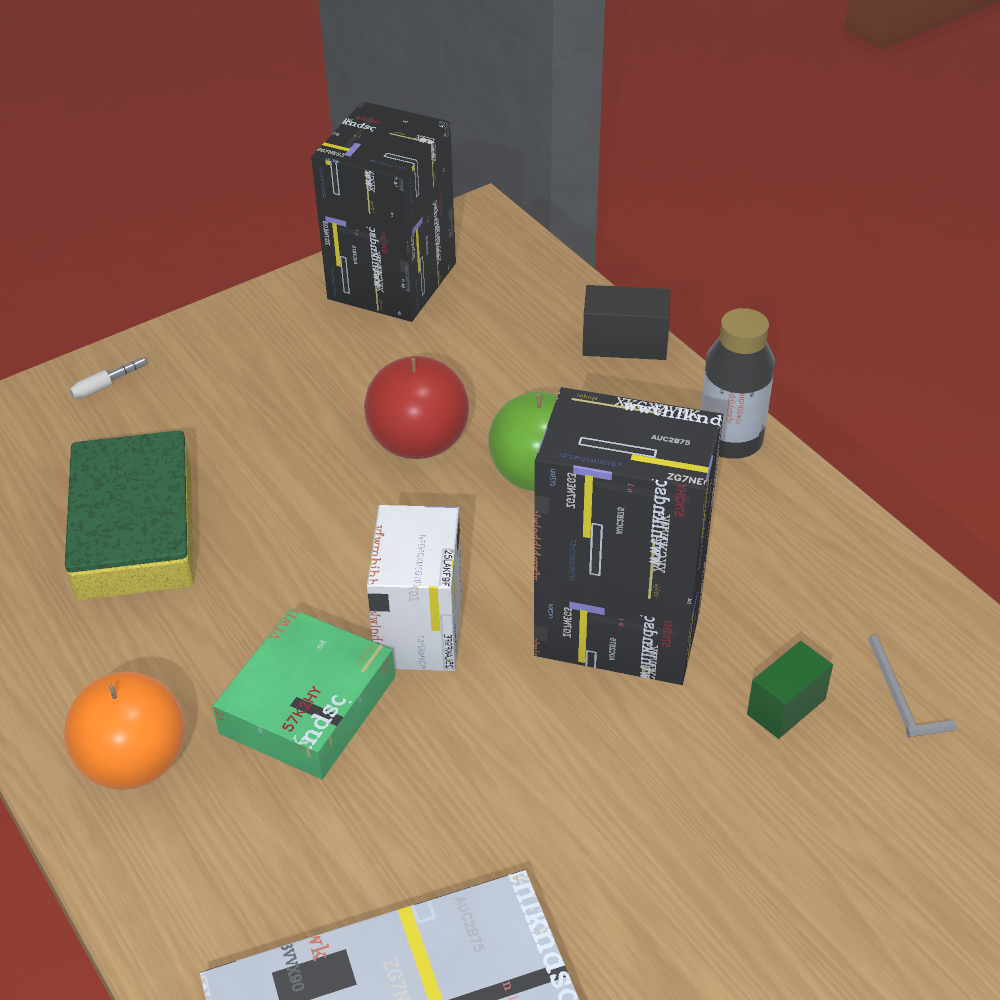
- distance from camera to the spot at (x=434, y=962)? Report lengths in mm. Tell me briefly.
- About 782 millimeters.
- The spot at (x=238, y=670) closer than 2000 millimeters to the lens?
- yes
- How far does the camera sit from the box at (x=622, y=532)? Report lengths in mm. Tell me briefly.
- Close to 846 millimeters.
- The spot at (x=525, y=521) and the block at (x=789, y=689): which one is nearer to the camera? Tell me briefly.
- The block at (x=789, y=689), by the look of it.
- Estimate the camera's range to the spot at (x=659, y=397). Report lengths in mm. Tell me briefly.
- About 1102 millimeters.
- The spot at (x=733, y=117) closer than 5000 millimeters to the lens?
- yes
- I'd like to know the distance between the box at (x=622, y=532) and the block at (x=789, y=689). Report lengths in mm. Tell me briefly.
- That's roughly 134 millimeters.
